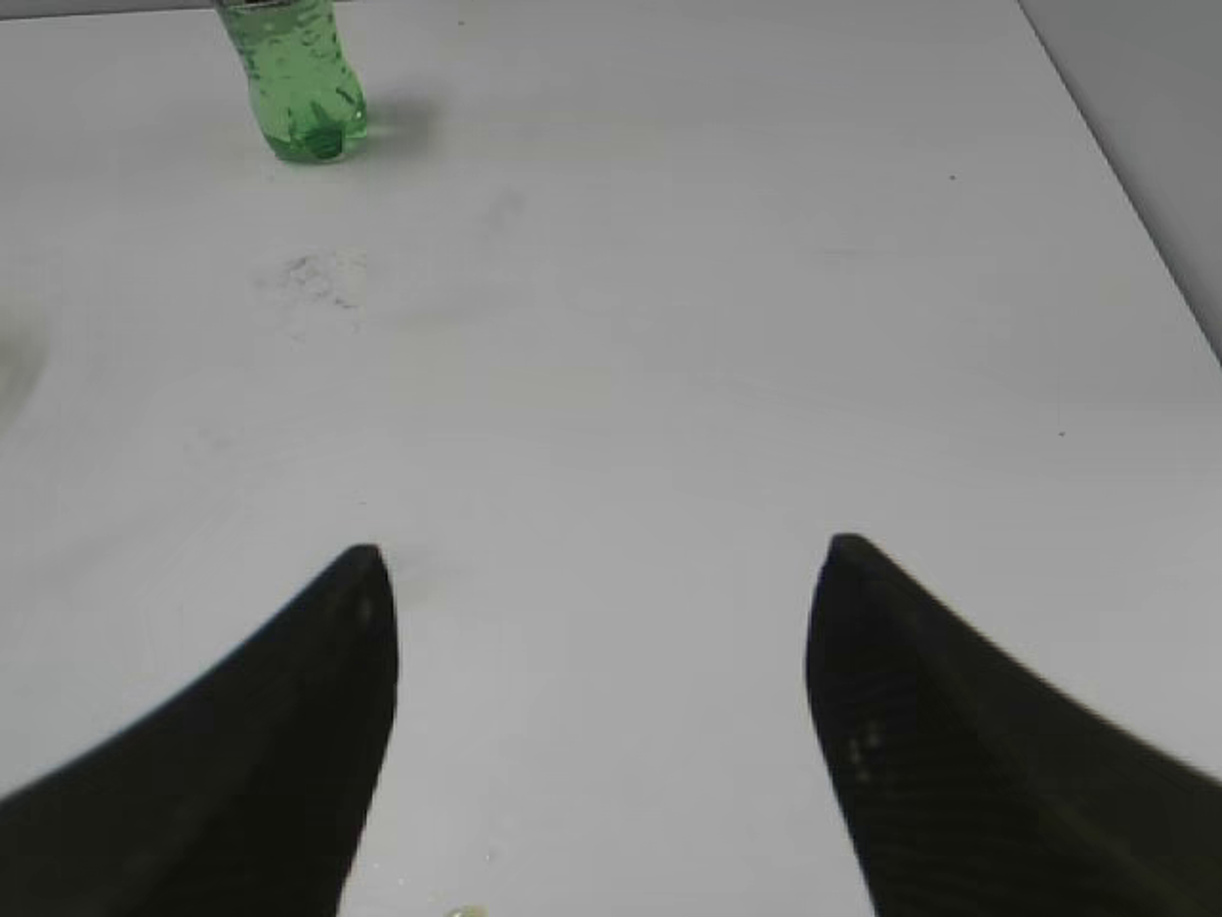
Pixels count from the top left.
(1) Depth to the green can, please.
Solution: 50.7 centimetres.
